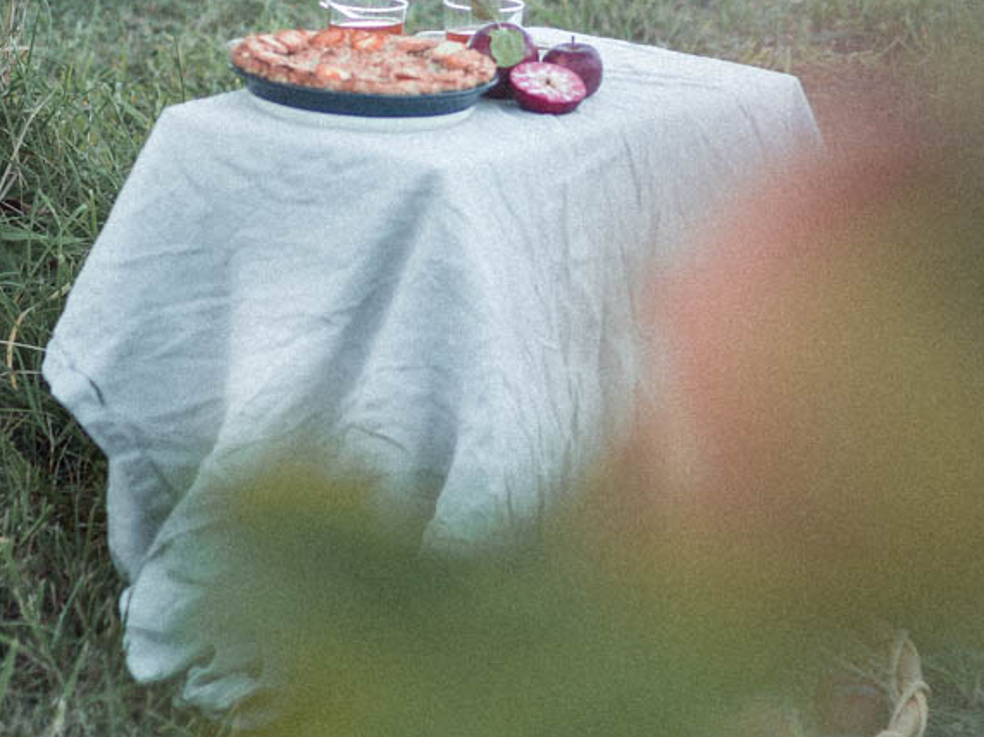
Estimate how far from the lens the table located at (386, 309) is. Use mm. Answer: Depth: 2462 mm.
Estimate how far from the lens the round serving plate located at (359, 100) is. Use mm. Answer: Depth: 2555 mm.
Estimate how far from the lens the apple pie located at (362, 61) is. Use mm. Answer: Depth: 2643 mm.
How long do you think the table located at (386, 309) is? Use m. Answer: Probably 0.754 m.
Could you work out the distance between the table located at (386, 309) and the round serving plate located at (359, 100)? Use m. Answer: 0.220 m
